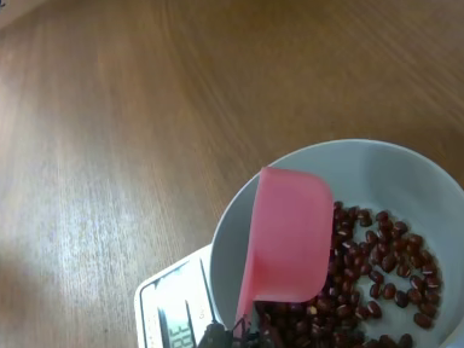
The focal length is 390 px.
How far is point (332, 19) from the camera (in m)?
0.406
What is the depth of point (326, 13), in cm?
41.5
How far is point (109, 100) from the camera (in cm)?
48.1
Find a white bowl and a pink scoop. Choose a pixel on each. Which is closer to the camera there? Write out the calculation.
White bowl: pixel (380, 177), depth: about 20.8 cm
Pink scoop: pixel (291, 222), depth: about 11.3 cm
Depths: 11.3 < 20.8
Answer: pink scoop
